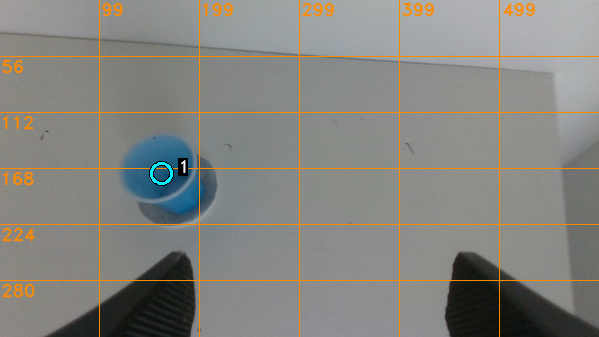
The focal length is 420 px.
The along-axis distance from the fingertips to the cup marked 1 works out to 31.8 cm.
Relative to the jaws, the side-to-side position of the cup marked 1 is 15.3 cm left.
